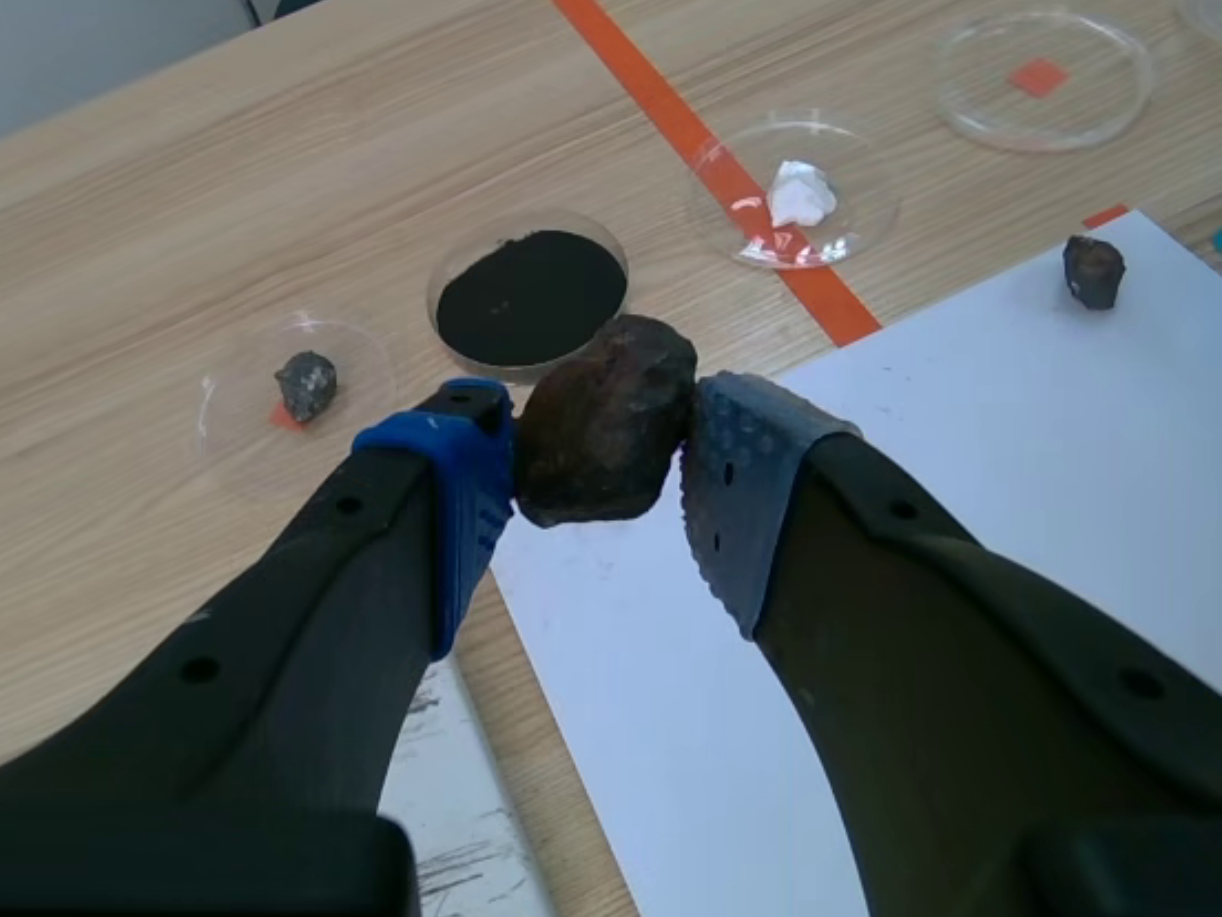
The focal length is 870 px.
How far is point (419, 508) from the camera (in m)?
0.114
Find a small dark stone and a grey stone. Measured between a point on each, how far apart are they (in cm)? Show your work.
Small dark stone: pixel (1094, 271), depth ≈ 31.7 cm
Grey stone: pixel (306, 384), depth ≈ 36.2 cm
Gap across the image ≈ 30.3 cm
Depth gap = 36.2 - 31.7 = 4.5 cm
Distance = √(gap across the image² + depth gap²) = √(30.3² + 4.5²) = 30.6 cm
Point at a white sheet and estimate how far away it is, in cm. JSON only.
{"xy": [1003, 424], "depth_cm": 31.2}
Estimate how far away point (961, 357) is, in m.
0.329
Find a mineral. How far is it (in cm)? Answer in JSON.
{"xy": [605, 417], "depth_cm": 14.3}
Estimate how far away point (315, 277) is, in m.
0.419
